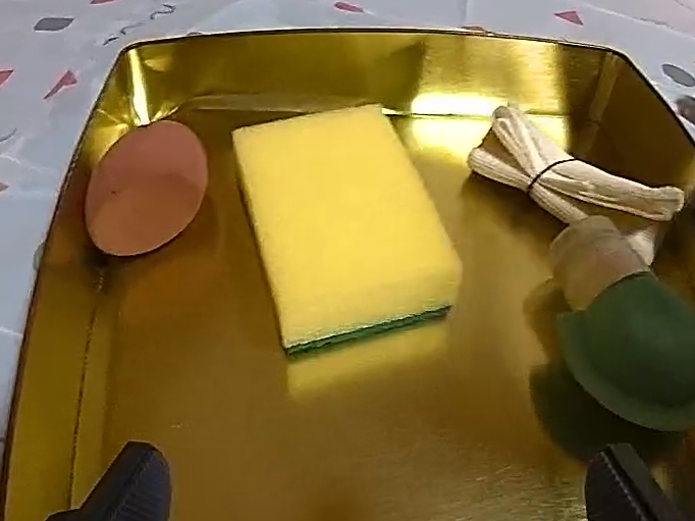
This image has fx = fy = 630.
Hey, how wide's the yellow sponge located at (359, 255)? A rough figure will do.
7 cm
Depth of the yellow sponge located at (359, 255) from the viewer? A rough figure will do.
23 cm
